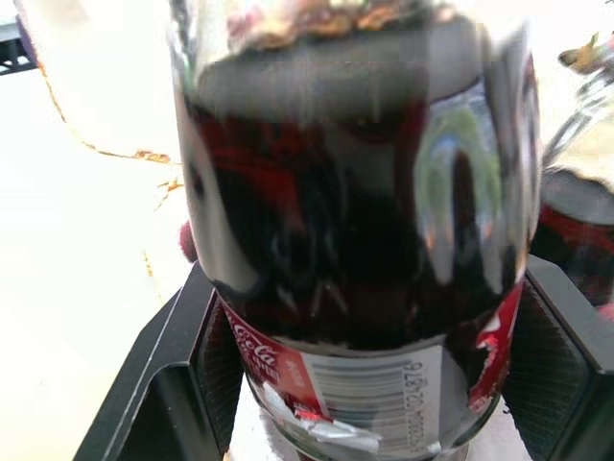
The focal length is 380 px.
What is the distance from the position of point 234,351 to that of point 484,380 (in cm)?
4.3

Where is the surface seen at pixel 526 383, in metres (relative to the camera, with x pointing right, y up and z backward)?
(0.040, -0.028, -0.068)

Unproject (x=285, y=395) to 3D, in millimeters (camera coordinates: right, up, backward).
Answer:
(-3, -27, -61)

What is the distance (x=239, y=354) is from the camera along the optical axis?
7.3 centimetres

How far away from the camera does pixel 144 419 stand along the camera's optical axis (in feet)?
0.176

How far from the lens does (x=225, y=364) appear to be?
0.068 metres

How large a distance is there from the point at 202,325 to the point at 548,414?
2.34 inches

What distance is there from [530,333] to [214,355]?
2.18 inches

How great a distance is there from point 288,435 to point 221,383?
0.59 inches

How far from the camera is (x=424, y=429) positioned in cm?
6.0

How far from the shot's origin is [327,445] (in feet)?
0.200

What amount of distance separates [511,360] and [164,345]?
0.207ft

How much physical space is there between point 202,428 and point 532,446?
0.058 m

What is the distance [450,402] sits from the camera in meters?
0.059

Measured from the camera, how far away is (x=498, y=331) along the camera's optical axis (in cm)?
5.7

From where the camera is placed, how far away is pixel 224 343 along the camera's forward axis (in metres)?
0.067

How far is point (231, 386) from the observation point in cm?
7.0

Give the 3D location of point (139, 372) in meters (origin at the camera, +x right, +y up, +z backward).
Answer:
(-0.025, -0.022, -0.057)
